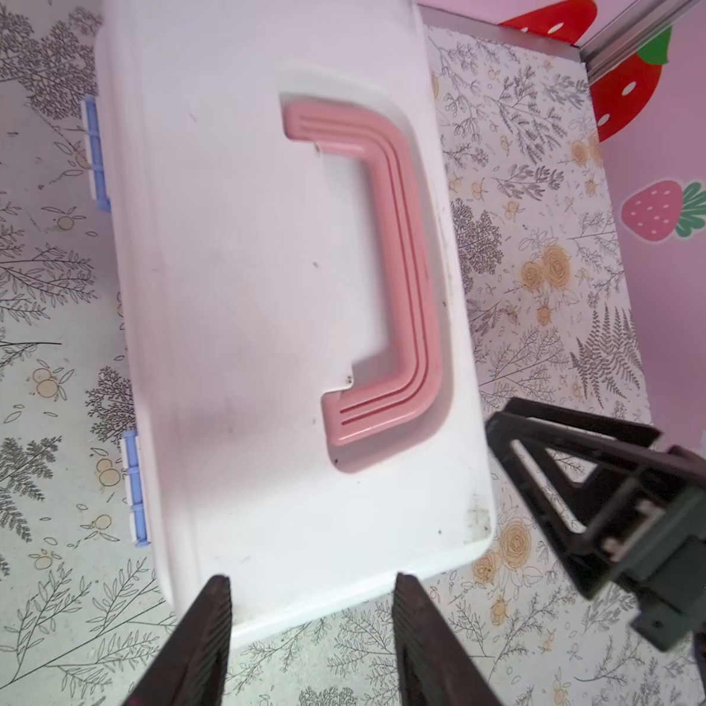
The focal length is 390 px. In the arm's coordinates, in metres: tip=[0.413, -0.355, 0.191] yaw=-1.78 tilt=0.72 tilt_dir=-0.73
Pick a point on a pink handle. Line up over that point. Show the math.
Pink handle: pixel (349, 130)
Spot straight below the gripper: (263, 548)
Gap right in the image: about 0.032 m
Gap up in the image: about 0.148 m
Image right, in the arm's axes = (cos(yaw), sin(yaw)) = (cos(-1.78), sin(-1.78)) = (-0.208, -0.978)
Image up, in the arm's axes = (-sin(yaw), cos(yaw)) = (0.978, -0.208)
Move = gap right * image right + gap up * image up = 0.032 * (-0.208, -0.978) + 0.148 * (0.978, -0.208) = (0.138, -0.062) m
New position = tip + move = (0.413, -0.355) + (0.138, -0.062) = (0.551, -0.417) m
Length of the move = sqrt(0.138^2 + (-0.062)^2) = 0.151 m
Already lined up (within 0.02 m)? 0.151 >= 0.02, so no
